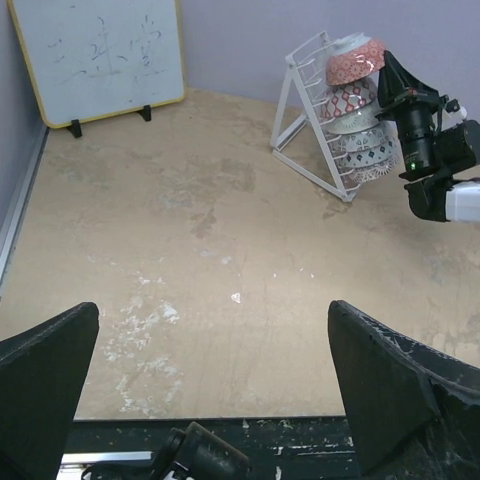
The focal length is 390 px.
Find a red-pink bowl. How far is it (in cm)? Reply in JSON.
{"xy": [347, 67], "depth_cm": 65.6}
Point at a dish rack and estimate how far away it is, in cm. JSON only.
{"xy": [307, 79], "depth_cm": 75.5}
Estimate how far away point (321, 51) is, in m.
0.76
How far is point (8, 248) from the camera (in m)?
0.58
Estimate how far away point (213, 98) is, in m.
0.89
